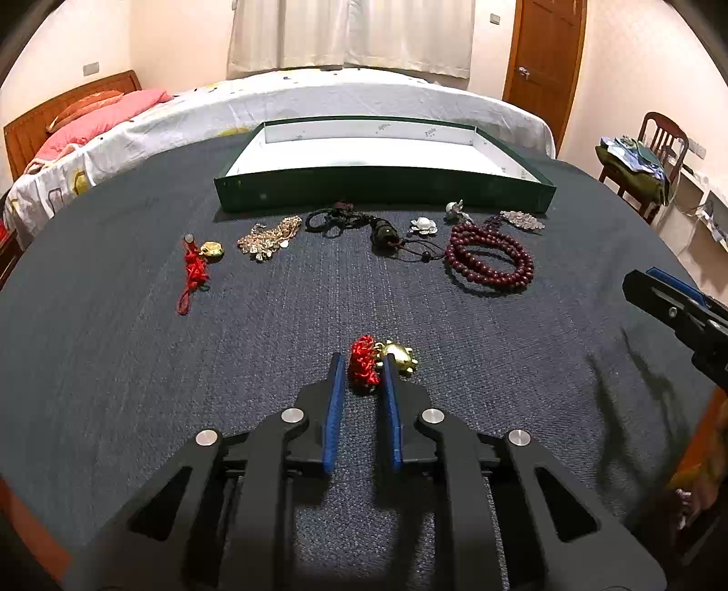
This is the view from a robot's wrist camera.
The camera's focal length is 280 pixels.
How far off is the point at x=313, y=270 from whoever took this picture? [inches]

6.9 in

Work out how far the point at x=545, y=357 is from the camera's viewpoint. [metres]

0.135 m

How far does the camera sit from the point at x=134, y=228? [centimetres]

21.0 cm

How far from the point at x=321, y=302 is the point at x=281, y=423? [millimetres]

93 mm

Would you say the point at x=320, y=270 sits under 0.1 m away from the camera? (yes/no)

no

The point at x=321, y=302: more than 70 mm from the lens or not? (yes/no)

yes

